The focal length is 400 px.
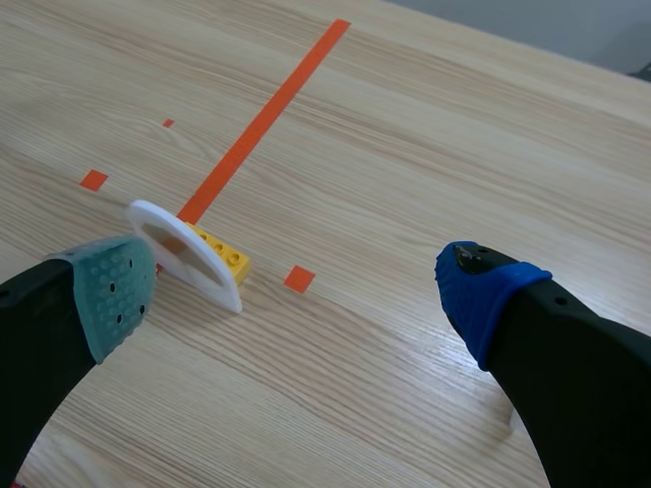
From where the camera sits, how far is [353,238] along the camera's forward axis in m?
0.346

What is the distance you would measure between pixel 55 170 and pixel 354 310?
12.05 inches

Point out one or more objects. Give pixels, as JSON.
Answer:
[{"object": "yellow studded brick", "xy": [226, 259]}]

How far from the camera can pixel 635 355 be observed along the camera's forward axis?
61 mm

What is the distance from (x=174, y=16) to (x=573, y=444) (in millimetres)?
559

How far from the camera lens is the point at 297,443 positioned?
27.1 cm

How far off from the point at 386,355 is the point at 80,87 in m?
0.412

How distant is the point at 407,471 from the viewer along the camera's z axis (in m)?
0.266

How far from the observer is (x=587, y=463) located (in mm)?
71

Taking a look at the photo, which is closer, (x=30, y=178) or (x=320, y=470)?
(x=320, y=470)

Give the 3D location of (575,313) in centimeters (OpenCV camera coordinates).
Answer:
(4.6, 1.4, 7.5)

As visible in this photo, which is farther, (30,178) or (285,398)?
(30,178)

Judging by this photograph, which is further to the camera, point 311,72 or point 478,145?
point 311,72

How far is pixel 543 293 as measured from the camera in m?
0.084

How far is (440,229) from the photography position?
13.87 inches

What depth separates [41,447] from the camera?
0.264 meters

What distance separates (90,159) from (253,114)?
0.532 feet

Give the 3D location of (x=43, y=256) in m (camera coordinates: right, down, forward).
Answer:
(-0.241, 0.012, 0.327)
